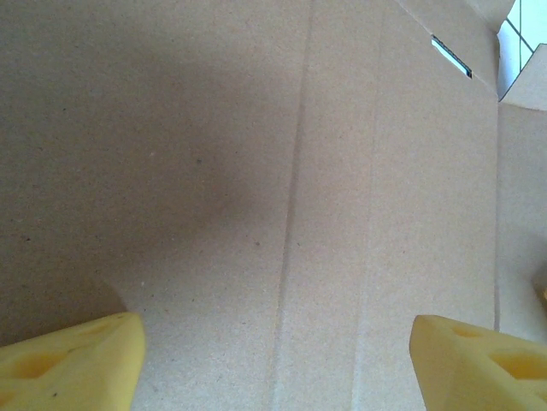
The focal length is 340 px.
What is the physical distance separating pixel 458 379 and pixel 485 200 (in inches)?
9.05

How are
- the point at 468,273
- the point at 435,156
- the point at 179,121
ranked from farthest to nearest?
1. the point at 468,273
2. the point at 435,156
3. the point at 179,121

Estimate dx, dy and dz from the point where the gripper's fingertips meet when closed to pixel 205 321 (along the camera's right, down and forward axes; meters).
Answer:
(-0.024, 0.004, 0.020)

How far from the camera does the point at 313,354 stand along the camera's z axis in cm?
14.3

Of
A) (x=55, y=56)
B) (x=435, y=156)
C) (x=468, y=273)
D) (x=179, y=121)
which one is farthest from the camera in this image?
(x=468, y=273)

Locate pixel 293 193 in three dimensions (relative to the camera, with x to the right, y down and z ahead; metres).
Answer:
(0.009, -0.006, 0.140)

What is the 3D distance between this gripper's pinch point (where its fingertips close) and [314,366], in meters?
0.06

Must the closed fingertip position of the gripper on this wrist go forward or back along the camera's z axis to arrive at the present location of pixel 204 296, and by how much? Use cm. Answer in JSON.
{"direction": "forward", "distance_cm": 2.0}

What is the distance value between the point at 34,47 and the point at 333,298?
13.8cm

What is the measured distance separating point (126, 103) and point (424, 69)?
186 millimetres

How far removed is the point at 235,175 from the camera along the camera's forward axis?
0.12 meters

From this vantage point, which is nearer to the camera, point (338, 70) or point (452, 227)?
point (338, 70)

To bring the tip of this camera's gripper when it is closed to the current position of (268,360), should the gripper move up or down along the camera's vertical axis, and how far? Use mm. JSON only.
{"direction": "down", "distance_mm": 24}

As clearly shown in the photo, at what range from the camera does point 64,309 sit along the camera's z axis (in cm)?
8.9

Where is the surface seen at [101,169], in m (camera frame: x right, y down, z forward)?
(-0.049, -0.011, 0.096)

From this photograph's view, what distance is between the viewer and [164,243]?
106mm

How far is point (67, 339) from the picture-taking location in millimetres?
74

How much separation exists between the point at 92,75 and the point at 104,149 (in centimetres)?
2.1

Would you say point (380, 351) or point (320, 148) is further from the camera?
point (380, 351)

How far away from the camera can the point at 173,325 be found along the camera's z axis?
0.351 ft

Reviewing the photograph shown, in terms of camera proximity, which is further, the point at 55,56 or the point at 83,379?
the point at 55,56

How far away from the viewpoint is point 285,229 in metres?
0.14

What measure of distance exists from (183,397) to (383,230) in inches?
4.78

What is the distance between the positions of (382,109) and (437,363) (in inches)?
5.37

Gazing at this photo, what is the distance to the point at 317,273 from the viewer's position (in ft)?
0.48

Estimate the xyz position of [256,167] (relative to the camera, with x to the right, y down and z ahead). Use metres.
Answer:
(-0.006, -0.015, 0.129)

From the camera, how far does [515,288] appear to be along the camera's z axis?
291 mm
